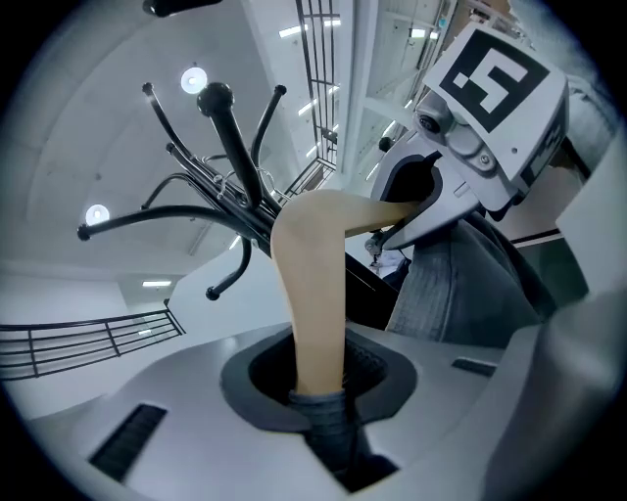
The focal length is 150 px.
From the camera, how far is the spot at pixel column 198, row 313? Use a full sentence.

The spot at pixel column 198, row 313 has a depth from the camera of 213.9 centimetres.

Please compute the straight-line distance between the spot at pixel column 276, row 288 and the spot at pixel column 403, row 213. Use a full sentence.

The 3D distance between the spot at pixel column 276, row 288 and the spot at pixel column 403, row 213 comes to 218.4 centimetres.

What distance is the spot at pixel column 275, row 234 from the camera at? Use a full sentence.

Along the camera's viewing axis, the spot at pixel column 275, row 234 is 9.5 centimetres out.

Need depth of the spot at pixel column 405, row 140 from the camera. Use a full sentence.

The z-distance from the camera to the spot at pixel column 405, row 140 is 11.7 centimetres.

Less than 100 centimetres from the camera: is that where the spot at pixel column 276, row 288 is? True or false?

False

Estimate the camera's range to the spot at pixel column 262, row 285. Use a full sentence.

Measured from the camera, the spot at pixel column 262, row 285 is 215.4 centimetres away.

